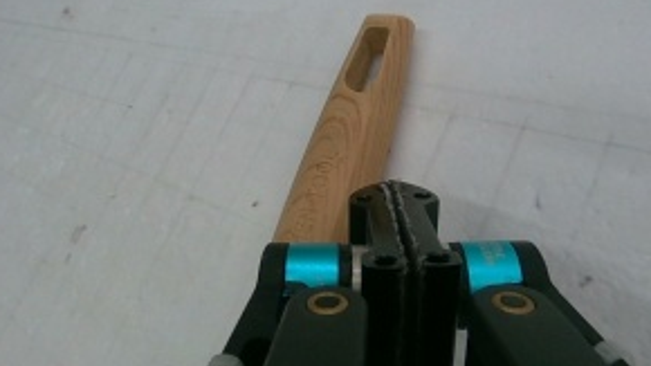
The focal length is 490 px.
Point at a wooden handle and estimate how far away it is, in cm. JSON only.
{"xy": [351, 142], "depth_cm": 13.2}
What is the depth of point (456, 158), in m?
0.125
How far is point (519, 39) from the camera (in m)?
0.129
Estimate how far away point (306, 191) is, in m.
0.121
